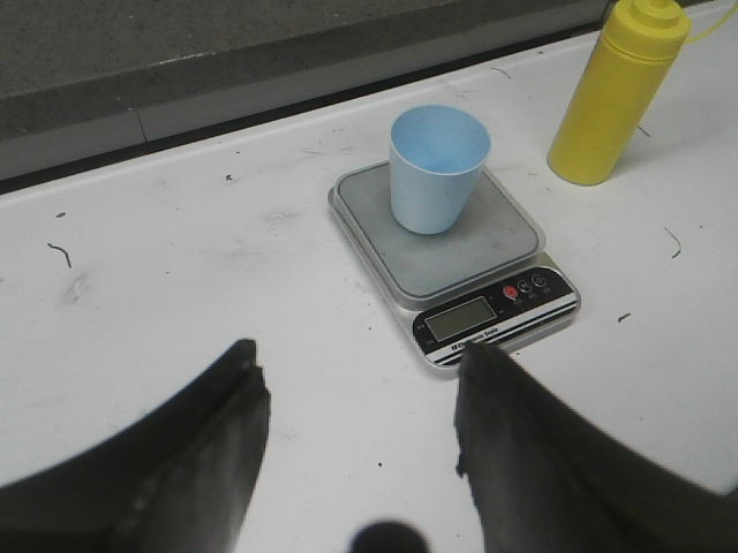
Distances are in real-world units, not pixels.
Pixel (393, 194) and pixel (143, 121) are 25.3 cm apart.
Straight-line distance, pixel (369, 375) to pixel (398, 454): 6.1 cm.
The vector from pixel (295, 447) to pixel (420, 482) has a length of 8.7 cm.
